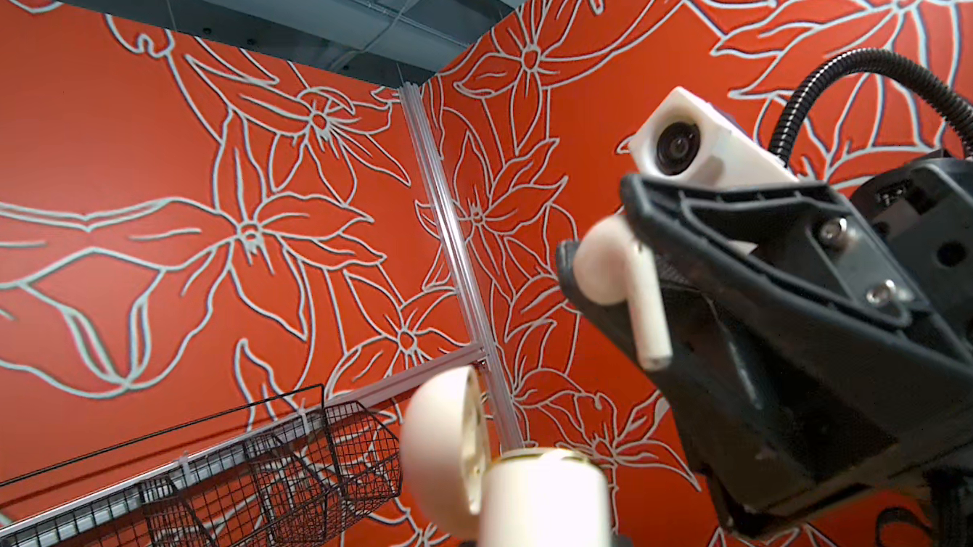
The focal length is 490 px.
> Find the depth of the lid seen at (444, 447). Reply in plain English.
By my estimate, the lid seen at (444, 447) is 3.3 in from the camera.
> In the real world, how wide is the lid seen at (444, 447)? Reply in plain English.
To grasp the lid seen at (444, 447), the gripper must open about 0.6 in.
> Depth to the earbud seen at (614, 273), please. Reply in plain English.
Seen from the camera, the earbud seen at (614, 273) lies at a depth of 3.8 in.
